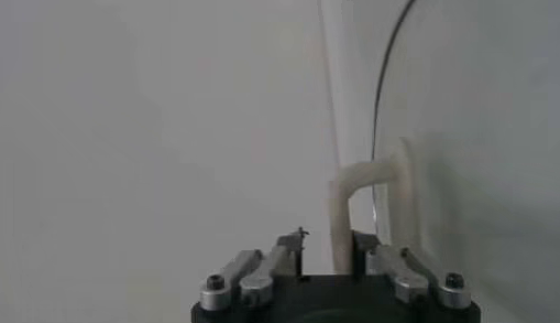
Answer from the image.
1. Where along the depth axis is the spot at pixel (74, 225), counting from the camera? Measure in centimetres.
50 centimetres
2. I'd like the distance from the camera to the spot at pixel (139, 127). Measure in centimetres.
52 centimetres
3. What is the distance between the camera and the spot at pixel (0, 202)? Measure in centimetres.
50 centimetres
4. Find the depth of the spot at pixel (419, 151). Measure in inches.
10 inches
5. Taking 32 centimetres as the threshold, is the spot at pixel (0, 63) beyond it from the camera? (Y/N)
Y
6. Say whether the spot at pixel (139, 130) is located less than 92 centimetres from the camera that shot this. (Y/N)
Y
